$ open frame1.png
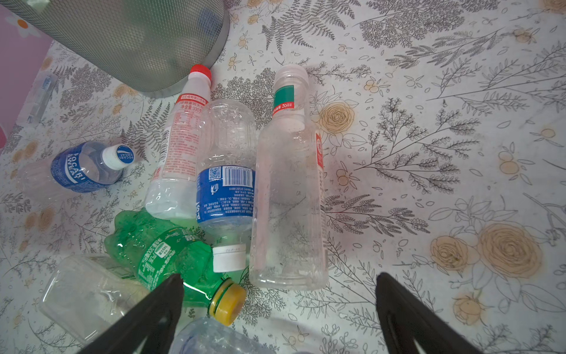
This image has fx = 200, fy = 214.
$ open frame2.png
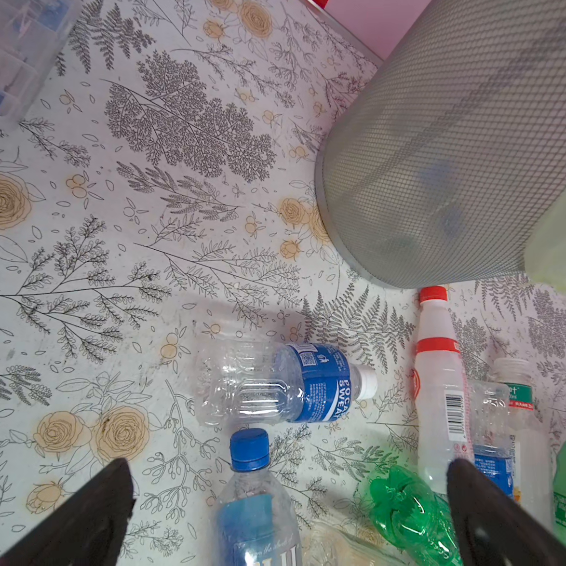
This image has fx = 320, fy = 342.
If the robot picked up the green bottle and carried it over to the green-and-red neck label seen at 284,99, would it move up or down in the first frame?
up

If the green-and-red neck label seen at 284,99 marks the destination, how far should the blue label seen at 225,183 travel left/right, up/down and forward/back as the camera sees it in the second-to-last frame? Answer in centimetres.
right 5.4 / up 8.0 / forward 2.2

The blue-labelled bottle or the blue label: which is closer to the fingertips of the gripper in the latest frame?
blue label

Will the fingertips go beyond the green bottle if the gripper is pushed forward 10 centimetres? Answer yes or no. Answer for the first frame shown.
yes

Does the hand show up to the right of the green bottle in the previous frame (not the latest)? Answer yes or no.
yes

